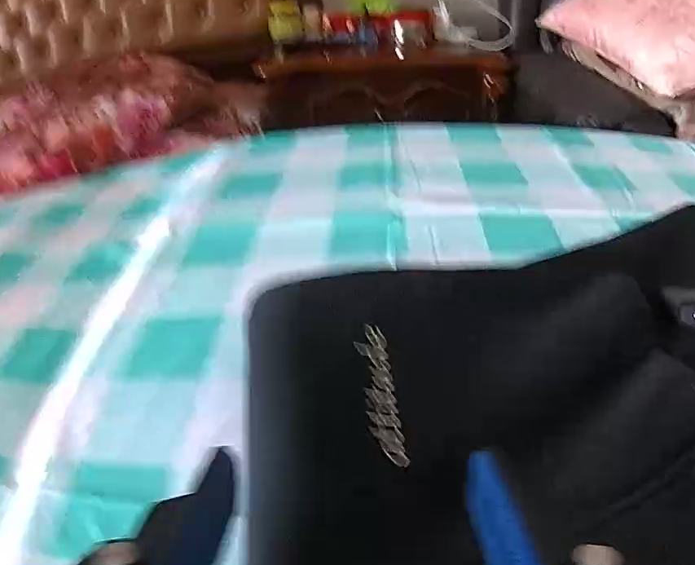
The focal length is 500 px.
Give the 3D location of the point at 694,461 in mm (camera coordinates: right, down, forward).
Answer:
(140, 68, 159)

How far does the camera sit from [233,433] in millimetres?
241

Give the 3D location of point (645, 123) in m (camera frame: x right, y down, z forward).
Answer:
(0.491, -0.278, 0.711)

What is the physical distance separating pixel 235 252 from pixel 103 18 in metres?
1.38

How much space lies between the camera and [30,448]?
240 mm

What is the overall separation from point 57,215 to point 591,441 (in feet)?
1.83

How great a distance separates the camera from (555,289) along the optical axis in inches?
9.22

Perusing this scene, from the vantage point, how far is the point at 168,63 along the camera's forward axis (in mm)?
1205

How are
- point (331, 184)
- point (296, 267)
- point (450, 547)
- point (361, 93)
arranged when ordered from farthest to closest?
point (361, 93) > point (331, 184) > point (296, 267) > point (450, 547)

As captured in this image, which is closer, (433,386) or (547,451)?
(547,451)

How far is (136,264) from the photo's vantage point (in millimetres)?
391

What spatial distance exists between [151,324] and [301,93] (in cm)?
90.2

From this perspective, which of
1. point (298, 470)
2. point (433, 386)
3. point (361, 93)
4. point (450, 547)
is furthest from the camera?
point (361, 93)

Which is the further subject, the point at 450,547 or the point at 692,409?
the point at 692,409

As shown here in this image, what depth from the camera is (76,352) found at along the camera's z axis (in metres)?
0.31

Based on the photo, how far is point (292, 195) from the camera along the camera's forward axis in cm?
45.9

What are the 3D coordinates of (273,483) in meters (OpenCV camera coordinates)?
(-0.027, 0.070, 0.168)

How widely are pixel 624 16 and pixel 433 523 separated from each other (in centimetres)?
99.6

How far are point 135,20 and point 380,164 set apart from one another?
4.100 feet

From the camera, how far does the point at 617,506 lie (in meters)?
0.15

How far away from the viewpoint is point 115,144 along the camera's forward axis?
878 millimetres

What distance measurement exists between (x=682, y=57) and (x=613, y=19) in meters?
0.20

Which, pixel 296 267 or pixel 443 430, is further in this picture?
pixel 296 267
